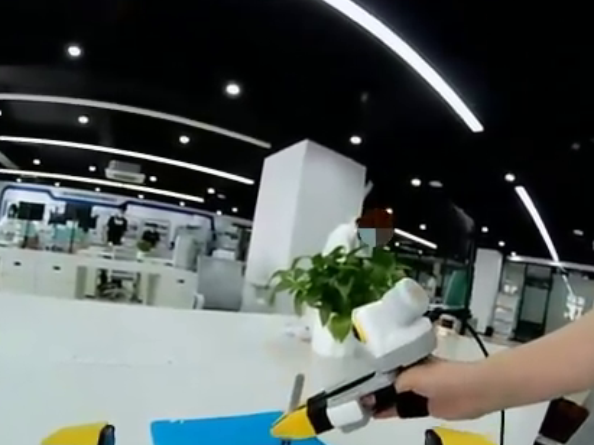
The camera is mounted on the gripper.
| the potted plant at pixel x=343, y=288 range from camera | 29in |
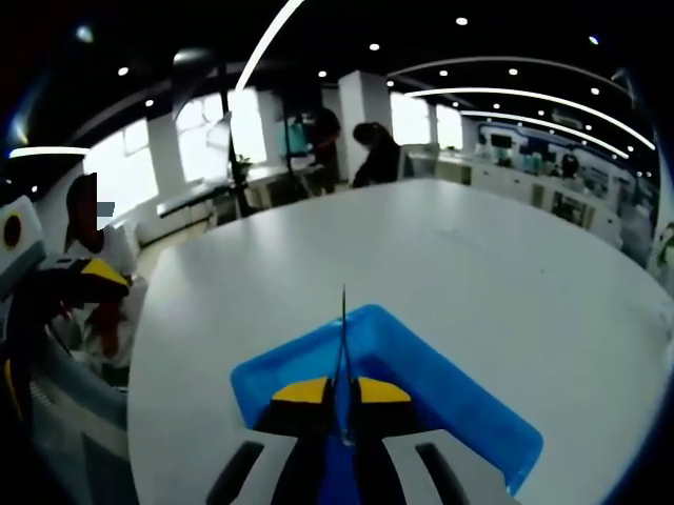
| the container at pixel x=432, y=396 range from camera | 5in |
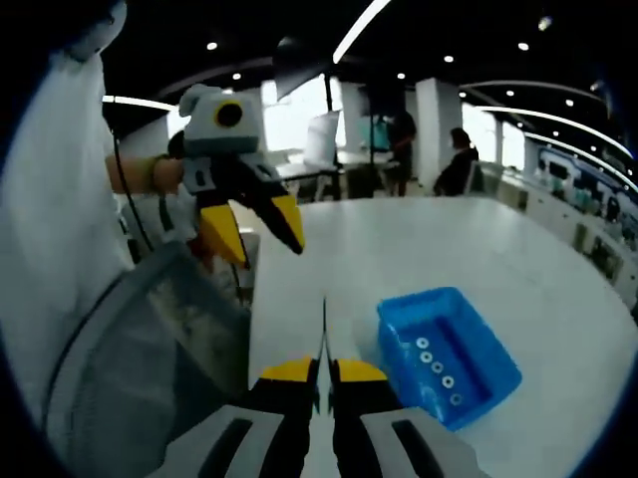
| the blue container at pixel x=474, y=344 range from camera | 8in |
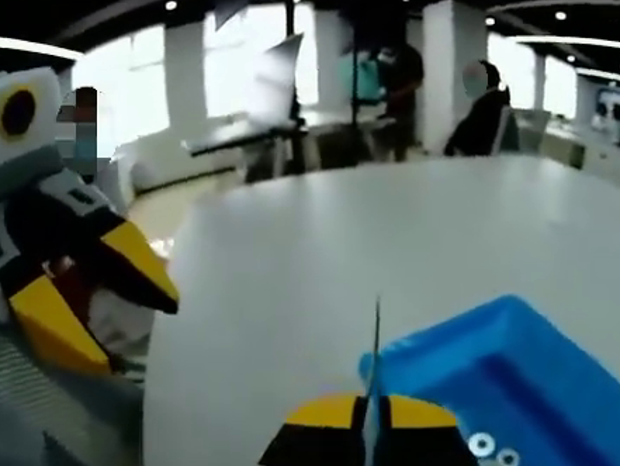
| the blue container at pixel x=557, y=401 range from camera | 5in |
